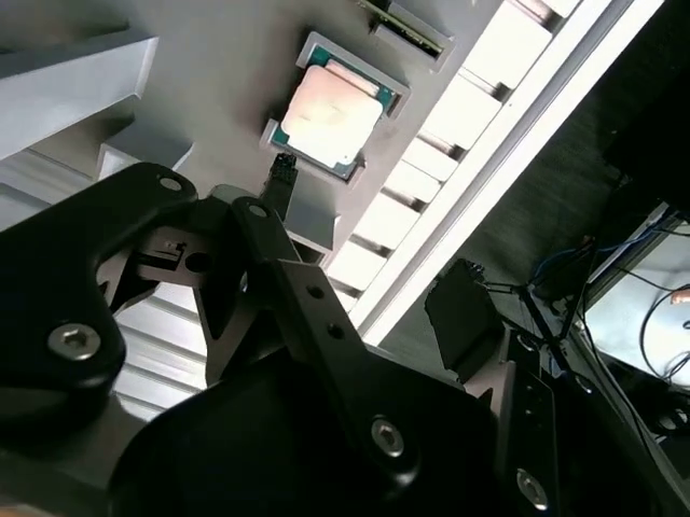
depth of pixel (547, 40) 21.9 centimeters.
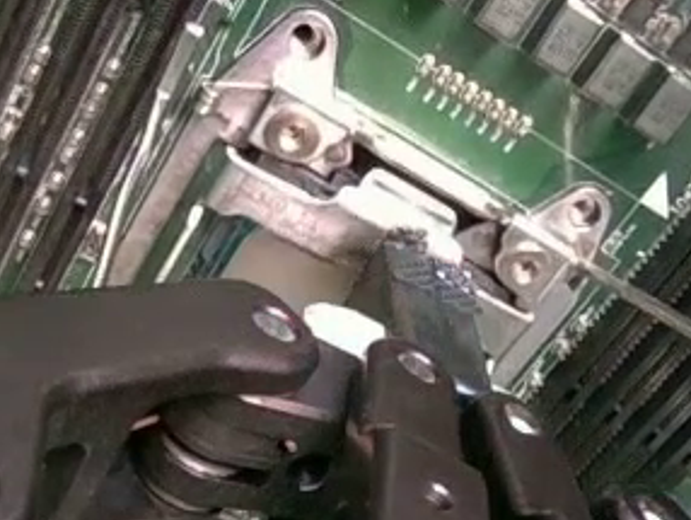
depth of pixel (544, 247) 16.5 centimeters.
